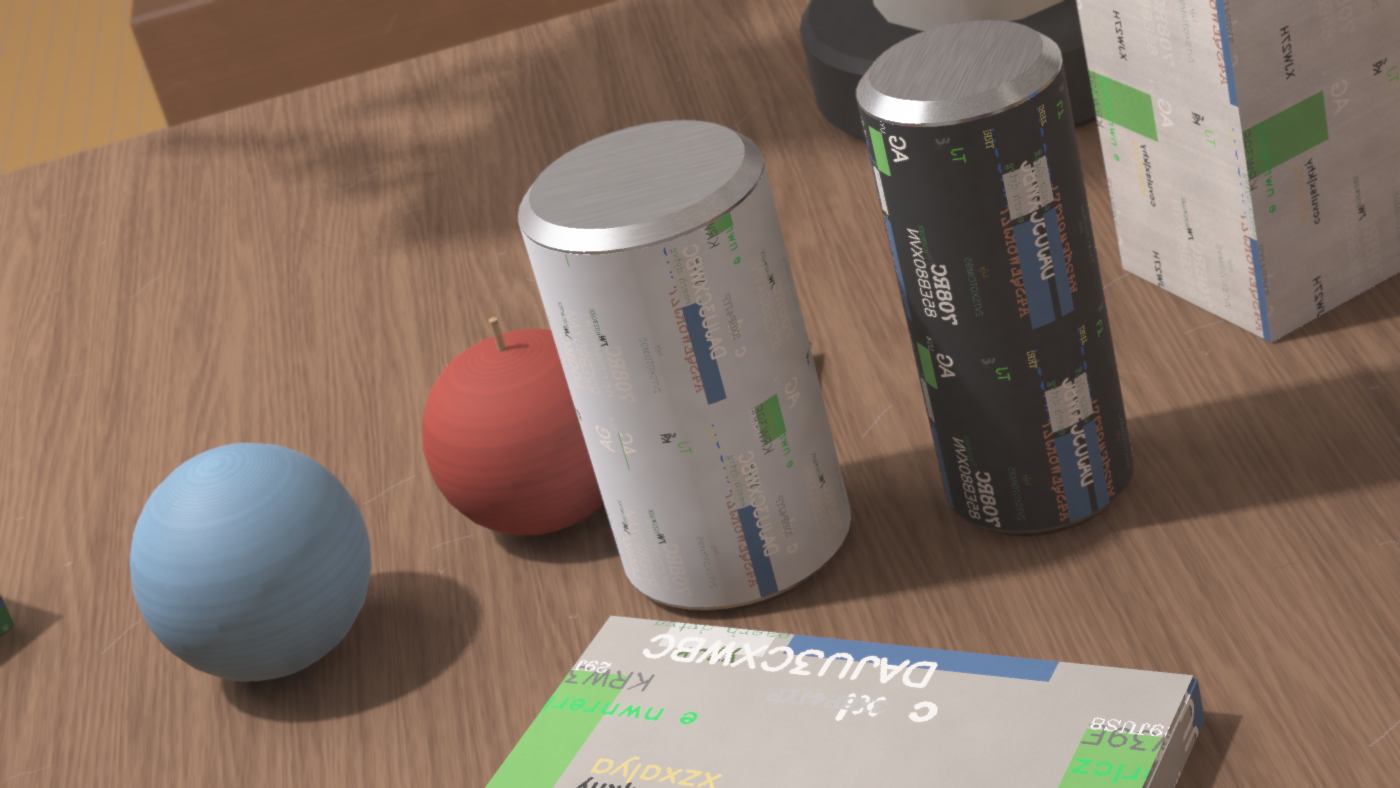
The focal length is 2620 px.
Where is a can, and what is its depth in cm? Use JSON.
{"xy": [688, 363], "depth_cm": 67.4}
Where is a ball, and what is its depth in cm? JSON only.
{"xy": [250, 562], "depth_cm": 70.1}
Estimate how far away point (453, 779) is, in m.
0.684
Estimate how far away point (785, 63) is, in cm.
101.9
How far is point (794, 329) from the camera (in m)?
0.694
